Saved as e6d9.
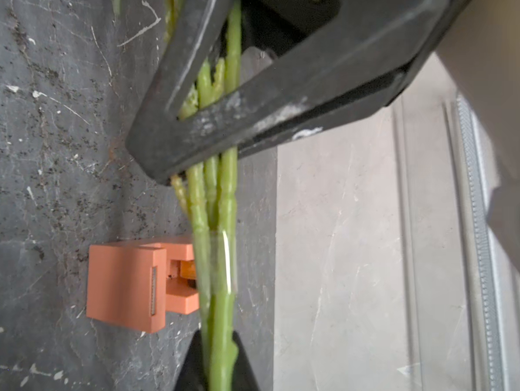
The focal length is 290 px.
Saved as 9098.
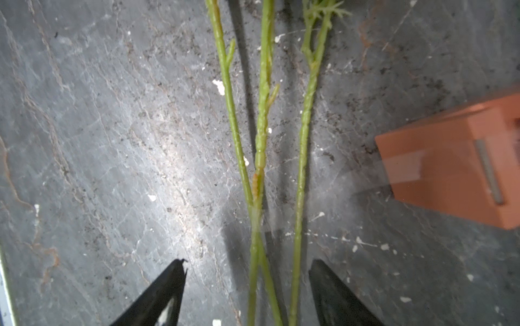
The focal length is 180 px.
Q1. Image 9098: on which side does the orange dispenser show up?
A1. right

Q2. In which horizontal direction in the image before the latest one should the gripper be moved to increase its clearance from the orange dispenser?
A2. right

